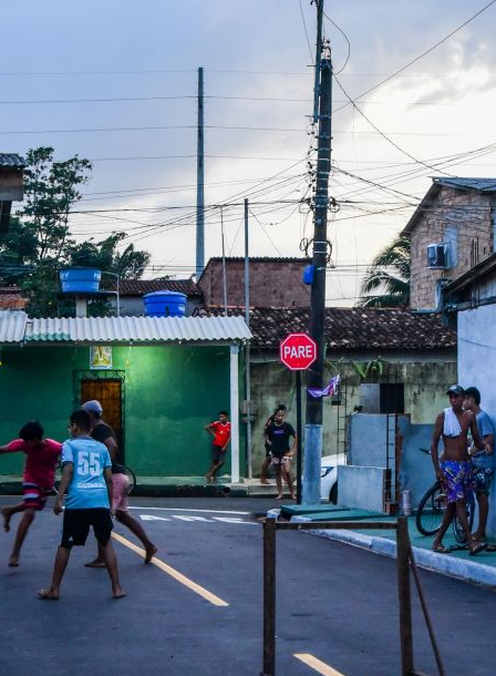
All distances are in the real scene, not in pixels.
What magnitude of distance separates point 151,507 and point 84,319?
896 cm

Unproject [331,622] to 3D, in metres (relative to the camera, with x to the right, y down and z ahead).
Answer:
(0.70, 2.36, 10.53)

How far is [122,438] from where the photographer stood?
1265 inches

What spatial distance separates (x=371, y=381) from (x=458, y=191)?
8.60 meters

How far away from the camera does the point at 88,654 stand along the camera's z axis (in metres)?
9.07

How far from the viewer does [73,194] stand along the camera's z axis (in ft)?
168

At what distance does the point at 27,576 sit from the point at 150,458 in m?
19.0

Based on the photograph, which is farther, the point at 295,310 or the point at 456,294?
the point at 295,310

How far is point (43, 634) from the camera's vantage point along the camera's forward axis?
9922 mm

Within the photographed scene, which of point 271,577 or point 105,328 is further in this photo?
point 105,328

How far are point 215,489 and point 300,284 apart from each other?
20410mm

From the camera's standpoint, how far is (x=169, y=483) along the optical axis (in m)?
29.7

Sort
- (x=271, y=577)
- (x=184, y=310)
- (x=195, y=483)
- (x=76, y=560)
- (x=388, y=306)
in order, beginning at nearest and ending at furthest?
1. (x=271, y=577)
2. (x=76, y=560)
3. (x=195, y=483)
4. (x=184, y=310)
5. (x=388, y=306)

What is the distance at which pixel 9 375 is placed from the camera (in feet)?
105

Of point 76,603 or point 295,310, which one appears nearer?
point 76,603

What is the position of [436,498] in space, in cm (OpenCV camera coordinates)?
(278, 236, 1877)

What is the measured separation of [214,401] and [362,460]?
1124 centimetres

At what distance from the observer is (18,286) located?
49881 millimetres

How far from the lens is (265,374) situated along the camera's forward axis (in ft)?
115

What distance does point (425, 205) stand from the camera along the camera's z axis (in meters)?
43.7

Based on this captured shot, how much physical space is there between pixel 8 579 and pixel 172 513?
10049 mm

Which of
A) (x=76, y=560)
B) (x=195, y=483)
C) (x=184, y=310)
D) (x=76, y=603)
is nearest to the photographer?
(x=76, y=603)

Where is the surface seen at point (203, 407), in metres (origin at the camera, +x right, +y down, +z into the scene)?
(-1.14, 1.76, 32.39)
